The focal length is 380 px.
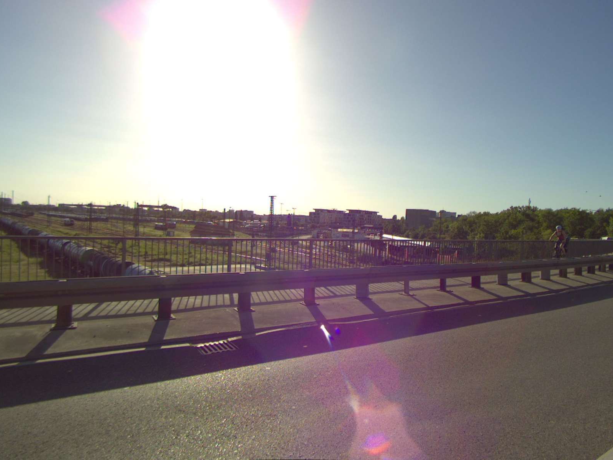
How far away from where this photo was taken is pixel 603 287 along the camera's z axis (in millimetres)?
11209

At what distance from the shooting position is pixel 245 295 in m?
6.38

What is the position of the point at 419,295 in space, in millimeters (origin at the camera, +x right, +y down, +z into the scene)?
(2436, 1360, 8250)

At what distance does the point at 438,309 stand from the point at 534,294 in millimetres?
3719

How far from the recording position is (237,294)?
7123 mm

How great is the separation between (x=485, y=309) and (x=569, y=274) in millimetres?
7622

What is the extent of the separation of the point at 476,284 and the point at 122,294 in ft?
27.9

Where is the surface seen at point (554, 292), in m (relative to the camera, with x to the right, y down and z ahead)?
(6.40, 1.54, 9.95)

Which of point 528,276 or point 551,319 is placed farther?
point 528,276

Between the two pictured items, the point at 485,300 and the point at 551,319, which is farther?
the point at 485,300

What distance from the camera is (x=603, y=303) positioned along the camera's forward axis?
870 cm

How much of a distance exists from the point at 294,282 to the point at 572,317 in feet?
17.0

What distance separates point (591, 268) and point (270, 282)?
14879 millimetres

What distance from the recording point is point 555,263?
40.2ft

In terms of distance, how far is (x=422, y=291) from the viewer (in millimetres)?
8607

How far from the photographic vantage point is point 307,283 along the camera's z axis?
22.2ft

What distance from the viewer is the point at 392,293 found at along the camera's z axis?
325 inches

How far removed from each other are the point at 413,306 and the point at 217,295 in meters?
3.84

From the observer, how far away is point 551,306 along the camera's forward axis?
8059mm

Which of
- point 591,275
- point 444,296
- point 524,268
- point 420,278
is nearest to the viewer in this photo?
point 444,296

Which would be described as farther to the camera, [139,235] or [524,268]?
[524,268]

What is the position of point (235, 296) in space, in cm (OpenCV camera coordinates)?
(-137, 122, 713)

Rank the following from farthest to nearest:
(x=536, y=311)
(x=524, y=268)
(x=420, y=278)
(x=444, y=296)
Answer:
(x=524, y=268)
(x=420, y=278)
(x=444, y=296)
(x=536, y=311)
